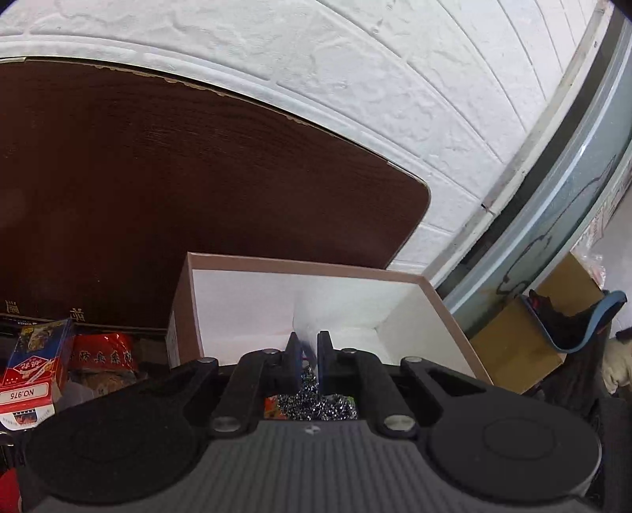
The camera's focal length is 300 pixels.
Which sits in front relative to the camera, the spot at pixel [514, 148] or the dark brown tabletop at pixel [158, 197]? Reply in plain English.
Between the spot at pixel [514, 148] and the dark brown tabletop at pixel [158, 197], the one that comes first in depth is the dark brown tabletop at pixel [158, 197].
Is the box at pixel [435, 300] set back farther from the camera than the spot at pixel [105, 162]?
yes
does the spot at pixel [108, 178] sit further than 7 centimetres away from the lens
yes
